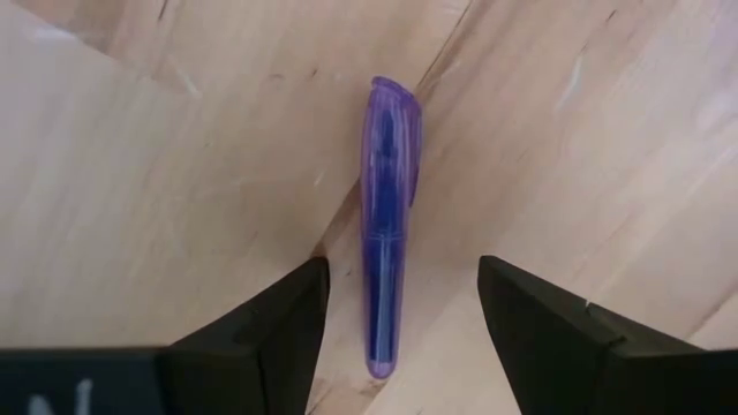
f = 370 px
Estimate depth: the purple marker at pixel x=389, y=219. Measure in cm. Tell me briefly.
The purple marker at pixel x=389, y=219 has a depth from the camera of 9.3 cm.
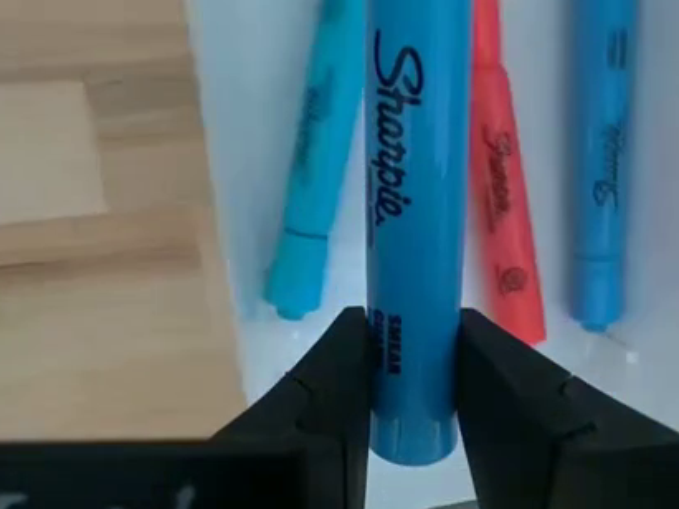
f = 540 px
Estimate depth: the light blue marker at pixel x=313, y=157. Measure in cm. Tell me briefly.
The light blue marker at pixel x=313, y=157 has a depth from the camera of 15.8 cm.
